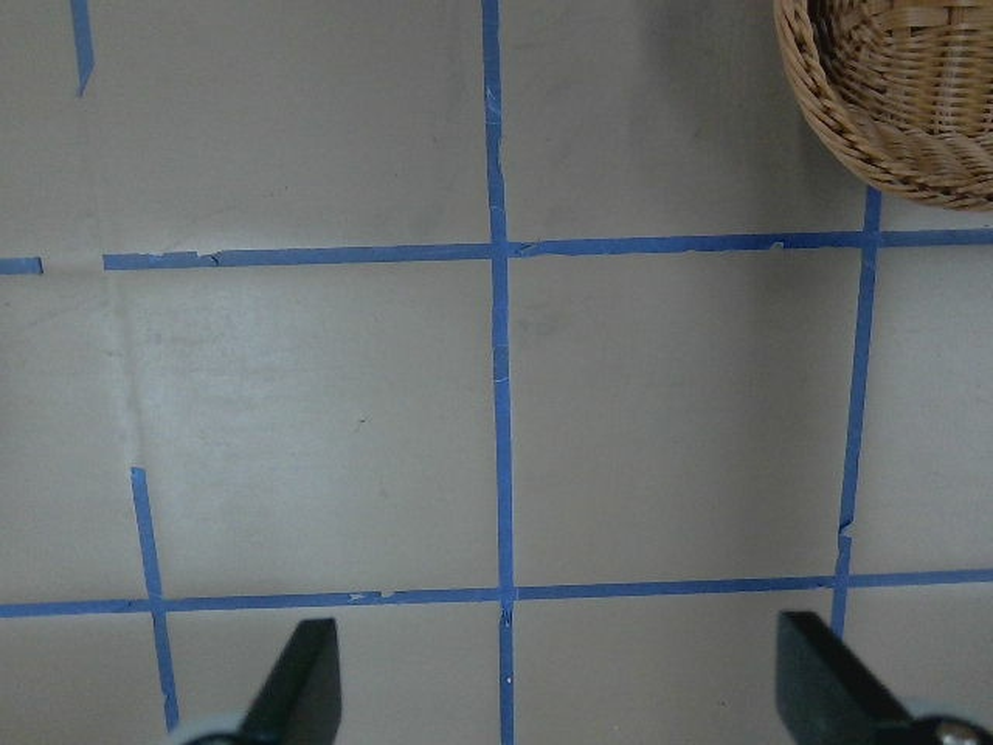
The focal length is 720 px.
I need to move sideways to line up with the basket at <891, 76>, and the move is 21.8 cm to the right.
To point right at the basket at <891, 76>, the image-frame shift for the gripper is up.
